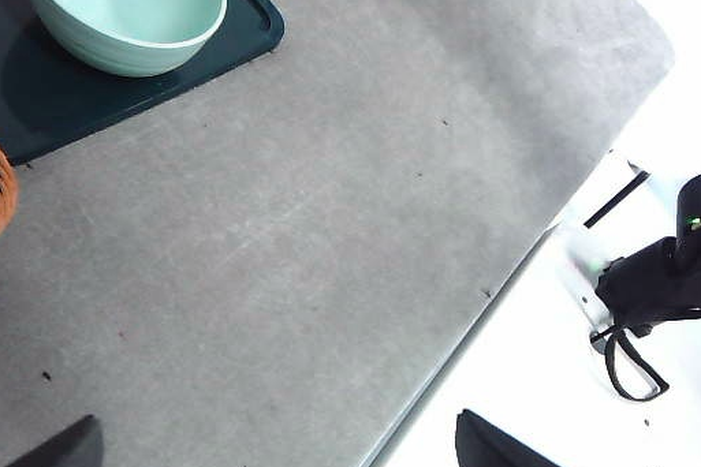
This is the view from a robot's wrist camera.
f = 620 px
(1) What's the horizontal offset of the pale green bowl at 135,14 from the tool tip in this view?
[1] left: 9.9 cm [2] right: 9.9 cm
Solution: [1]
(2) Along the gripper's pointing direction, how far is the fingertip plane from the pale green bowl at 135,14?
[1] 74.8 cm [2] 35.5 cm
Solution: [2]
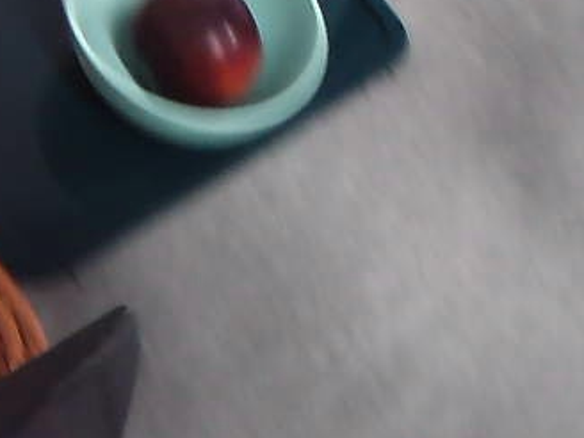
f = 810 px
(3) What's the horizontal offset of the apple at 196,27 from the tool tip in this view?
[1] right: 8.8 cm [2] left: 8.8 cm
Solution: [2]
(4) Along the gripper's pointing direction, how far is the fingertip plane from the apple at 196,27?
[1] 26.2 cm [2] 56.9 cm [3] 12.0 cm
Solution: [1]
